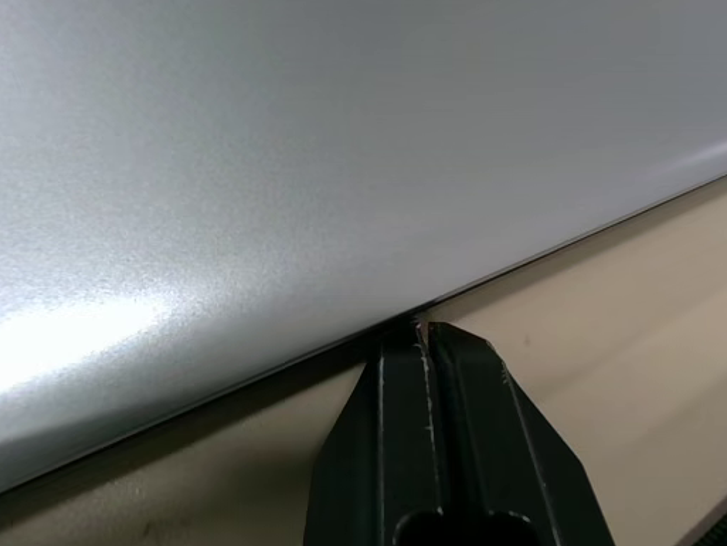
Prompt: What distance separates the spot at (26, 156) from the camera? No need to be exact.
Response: Estimated at 7 centimeters.

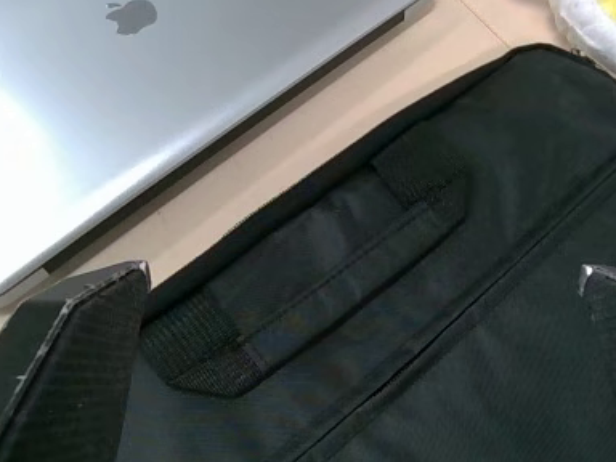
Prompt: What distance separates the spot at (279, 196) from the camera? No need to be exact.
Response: Estimated at 29 centimeters.

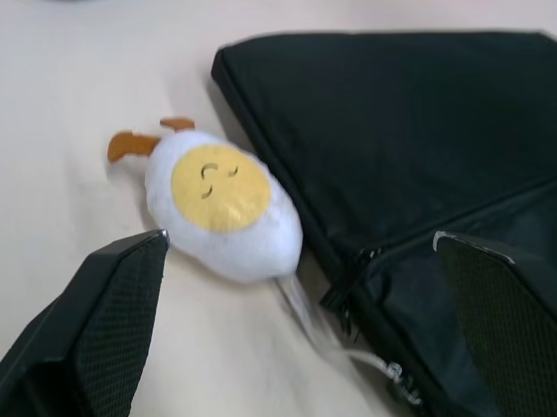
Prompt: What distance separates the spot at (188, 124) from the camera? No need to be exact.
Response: Estimated at 24 centimeters.

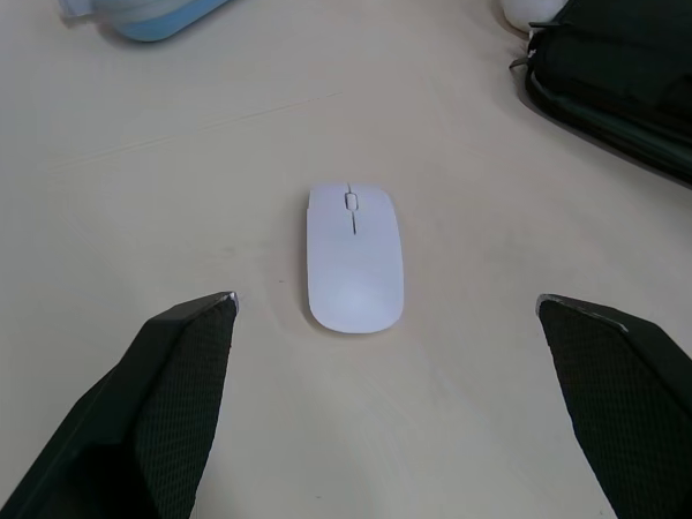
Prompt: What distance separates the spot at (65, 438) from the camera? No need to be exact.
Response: Estimated at 6 centimeters.

